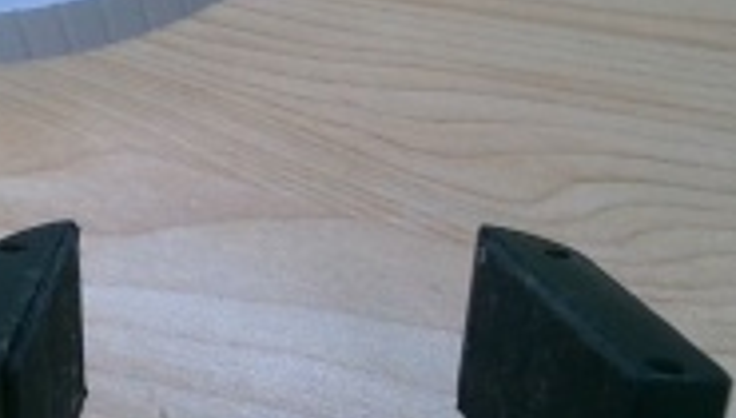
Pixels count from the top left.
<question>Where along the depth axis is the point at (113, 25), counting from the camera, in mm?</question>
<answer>208</answer>
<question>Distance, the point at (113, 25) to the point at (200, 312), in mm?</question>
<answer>84</answer>
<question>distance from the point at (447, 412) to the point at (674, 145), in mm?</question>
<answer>78</answer>
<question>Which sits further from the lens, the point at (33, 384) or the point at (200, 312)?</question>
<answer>point at (200, 312)</answer>
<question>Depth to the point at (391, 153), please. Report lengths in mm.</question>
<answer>189</answer>
